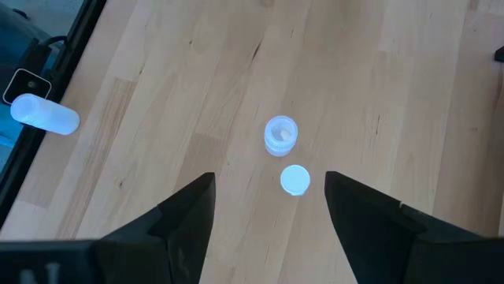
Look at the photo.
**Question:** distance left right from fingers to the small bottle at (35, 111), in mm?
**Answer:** About 244 millimeters left.

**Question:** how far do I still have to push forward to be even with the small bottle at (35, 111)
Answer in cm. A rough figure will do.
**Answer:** 17 centimeters or so.

